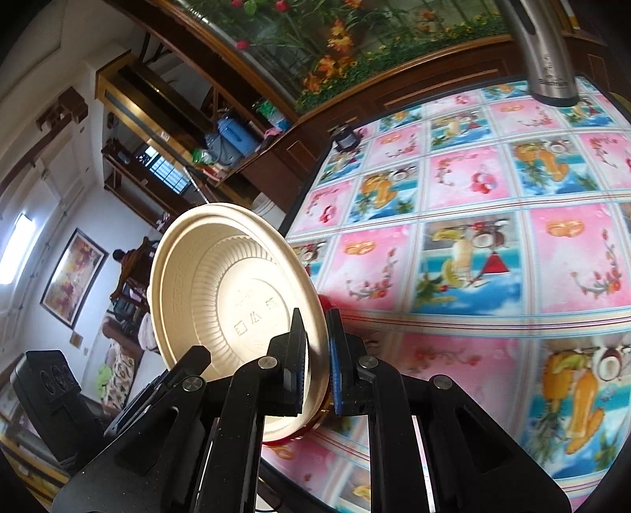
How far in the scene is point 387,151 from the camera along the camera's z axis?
0.465 m

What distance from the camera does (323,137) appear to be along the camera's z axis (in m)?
1.402

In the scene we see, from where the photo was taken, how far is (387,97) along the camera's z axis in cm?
103.8

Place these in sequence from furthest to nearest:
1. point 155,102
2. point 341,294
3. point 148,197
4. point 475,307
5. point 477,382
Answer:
point 148,197, point 155,102, point 341,294, point 475,307, point 477,382

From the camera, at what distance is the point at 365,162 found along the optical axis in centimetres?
49.5

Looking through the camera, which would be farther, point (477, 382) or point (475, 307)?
point (475, 307)

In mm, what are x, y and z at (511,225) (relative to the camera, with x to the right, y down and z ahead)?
(226, -37, 208)

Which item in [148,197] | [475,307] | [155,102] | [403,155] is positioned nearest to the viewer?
[475,307]

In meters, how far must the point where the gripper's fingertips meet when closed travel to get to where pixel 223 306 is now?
0.101

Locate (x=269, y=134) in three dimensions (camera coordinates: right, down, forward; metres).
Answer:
(-0.297, -0.838, 1.486)

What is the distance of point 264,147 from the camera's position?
4.846 feet

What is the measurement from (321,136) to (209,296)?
4.793 ft

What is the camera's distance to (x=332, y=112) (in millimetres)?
1233

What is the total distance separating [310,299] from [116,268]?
4360 mm

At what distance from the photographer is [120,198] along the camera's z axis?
280.1 cm

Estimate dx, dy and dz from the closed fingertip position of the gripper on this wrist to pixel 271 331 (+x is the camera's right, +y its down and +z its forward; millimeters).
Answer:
(-33, 18, 45)

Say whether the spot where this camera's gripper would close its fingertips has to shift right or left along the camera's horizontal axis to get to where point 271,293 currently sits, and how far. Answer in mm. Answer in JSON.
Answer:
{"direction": "left", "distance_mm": 31}

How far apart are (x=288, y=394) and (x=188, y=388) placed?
0.109 ft

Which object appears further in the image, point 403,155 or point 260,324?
point 403,155

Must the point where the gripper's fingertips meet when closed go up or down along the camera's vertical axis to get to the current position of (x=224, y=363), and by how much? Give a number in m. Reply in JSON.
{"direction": "down", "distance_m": 0.050}

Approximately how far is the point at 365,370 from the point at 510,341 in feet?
0.605

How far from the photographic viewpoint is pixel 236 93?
1319mm

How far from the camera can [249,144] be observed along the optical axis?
1586mm

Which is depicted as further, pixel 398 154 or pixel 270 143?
pixel 270 143

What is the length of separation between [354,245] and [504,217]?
225 mm

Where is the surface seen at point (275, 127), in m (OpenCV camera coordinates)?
(-0.254, -0.867, 1.434)

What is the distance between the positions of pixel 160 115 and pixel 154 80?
1.494 feet
